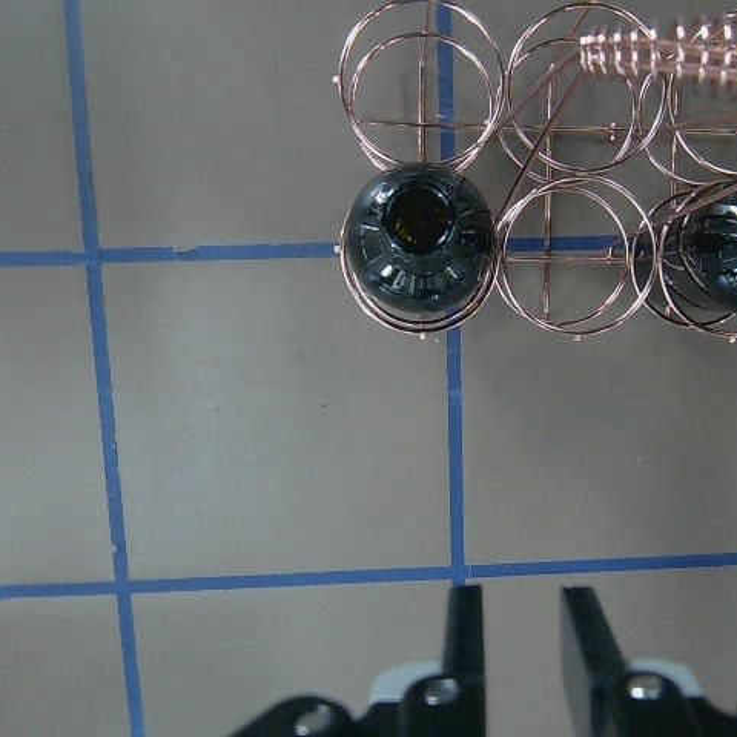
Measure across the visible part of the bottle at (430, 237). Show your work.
Physical span ≈ 7.3 cm
Edge pixels: (343, 237), (496, 237)
Span in the image = 496 - 343 = 153 px
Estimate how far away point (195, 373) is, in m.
0.498
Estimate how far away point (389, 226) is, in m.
0.242
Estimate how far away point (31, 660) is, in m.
0.522
